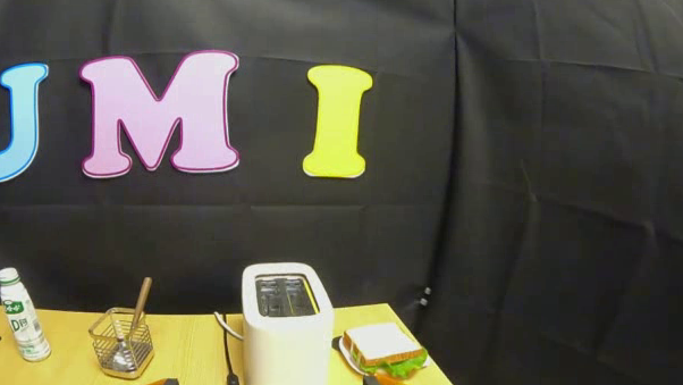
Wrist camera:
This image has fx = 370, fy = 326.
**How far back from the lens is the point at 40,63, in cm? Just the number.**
59.4

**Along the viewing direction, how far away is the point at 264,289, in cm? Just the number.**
52.8

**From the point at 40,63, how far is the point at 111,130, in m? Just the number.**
0.293

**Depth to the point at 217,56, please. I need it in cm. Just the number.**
75.9

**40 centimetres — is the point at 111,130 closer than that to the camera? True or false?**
False.

